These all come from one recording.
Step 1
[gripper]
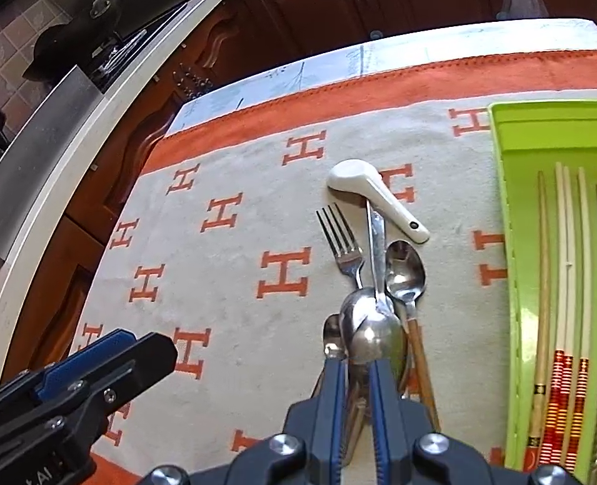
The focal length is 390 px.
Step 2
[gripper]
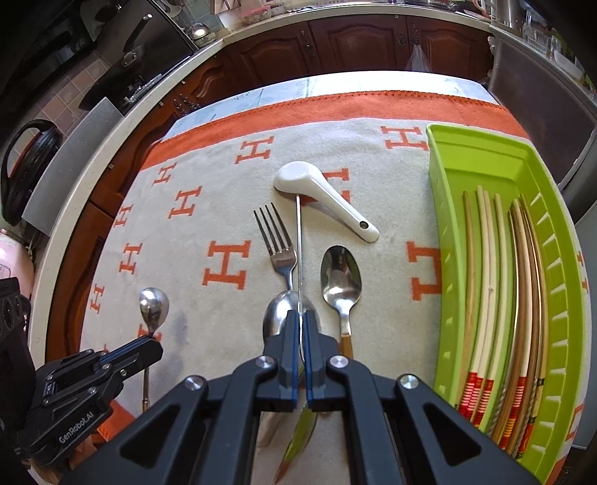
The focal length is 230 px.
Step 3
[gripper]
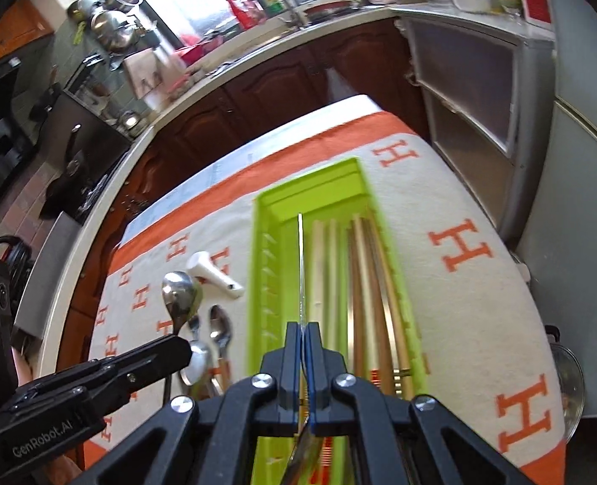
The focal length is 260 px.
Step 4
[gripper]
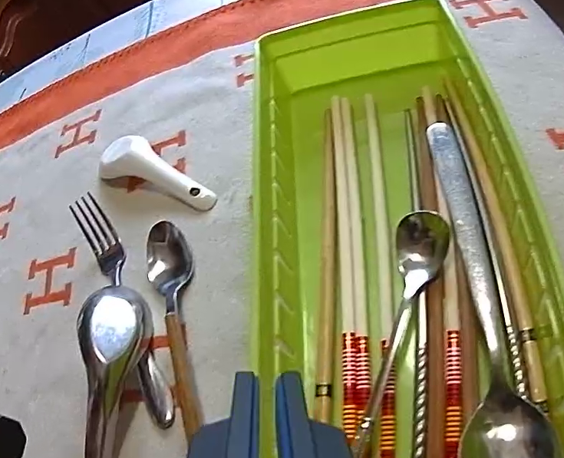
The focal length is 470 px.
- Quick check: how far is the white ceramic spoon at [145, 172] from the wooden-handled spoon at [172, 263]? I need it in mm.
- As the crow flies, the white ceramic spoon at [145, 172] to the wooden-handled spoon at [172, 263] is 77 millimeters.
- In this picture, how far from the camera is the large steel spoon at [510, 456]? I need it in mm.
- In this image, the depth of the large steel spoon at [510, 456] is roughly 132 millimeters.
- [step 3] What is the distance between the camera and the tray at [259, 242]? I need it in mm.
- Measured from the camera, the tray at [259, 242] is 242 millimeters away.
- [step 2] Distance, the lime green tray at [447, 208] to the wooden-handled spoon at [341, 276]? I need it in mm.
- Between the lime green tray at [447, 208] and the wooden-handled spoon at [341, 276], the distance is 84 millimeters.
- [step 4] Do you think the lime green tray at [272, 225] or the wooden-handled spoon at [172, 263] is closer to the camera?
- The lime green tray at [272, 225] and the wooden-handled spoon at [172, 263] differ in depth, and the closer of them is the lime green tray.
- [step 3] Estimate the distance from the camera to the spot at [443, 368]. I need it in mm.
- Measured from the camera, the spot at [443, 368] is 146 millimeters away.
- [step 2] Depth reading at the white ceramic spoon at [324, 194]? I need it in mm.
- The camera's distance to the white ceramic spoon at [324, 194] comes out to 180 millimeters.
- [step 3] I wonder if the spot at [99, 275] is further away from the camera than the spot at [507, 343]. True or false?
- true
